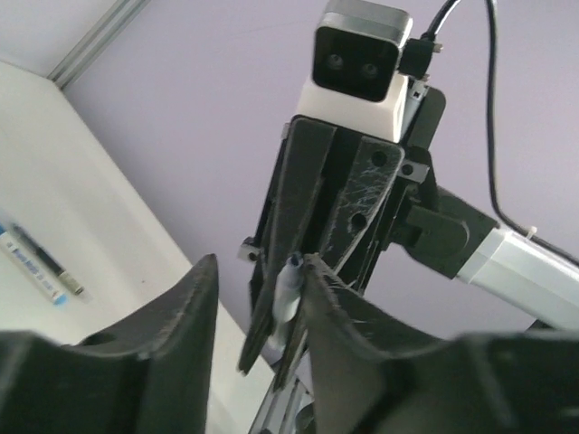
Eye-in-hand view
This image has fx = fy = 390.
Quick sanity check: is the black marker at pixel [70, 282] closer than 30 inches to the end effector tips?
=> Yes.
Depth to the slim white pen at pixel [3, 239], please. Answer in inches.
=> 15.4 inches.
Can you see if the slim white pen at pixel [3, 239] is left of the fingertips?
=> Yes.
